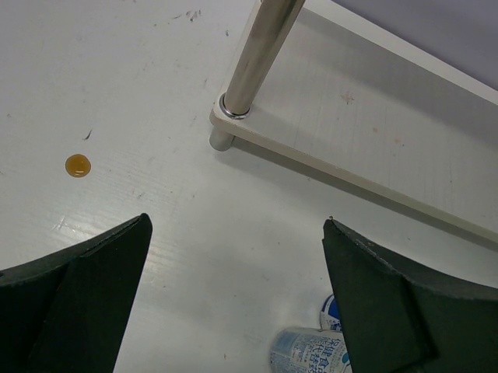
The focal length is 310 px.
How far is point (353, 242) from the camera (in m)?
0.109
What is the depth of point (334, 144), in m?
0.298
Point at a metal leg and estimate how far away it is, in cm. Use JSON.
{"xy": [277, 15], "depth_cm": 18.4}
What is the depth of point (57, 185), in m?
0.270
